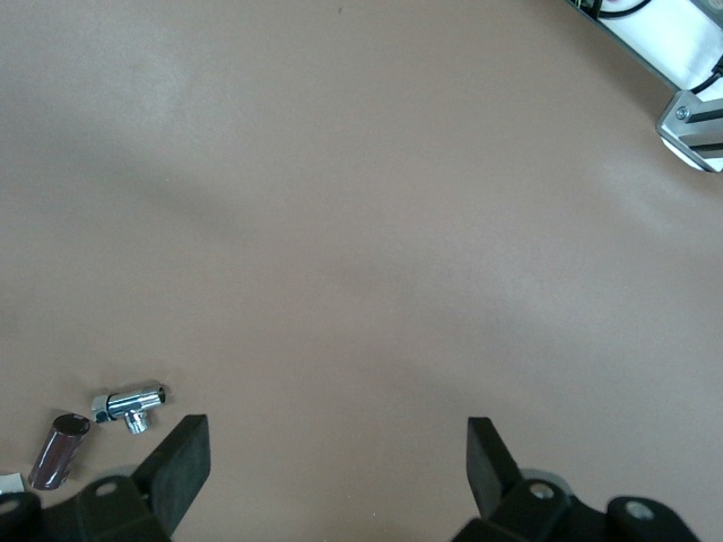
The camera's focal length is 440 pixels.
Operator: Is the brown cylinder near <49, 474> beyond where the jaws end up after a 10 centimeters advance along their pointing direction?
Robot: Yes
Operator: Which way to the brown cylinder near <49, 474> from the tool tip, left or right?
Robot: Left
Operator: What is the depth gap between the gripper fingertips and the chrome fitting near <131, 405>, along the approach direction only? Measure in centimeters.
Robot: 22 centimeters
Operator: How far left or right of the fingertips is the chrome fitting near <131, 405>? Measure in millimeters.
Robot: Left: 198 millimeters
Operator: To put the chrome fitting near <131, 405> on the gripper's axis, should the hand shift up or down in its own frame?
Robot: Down
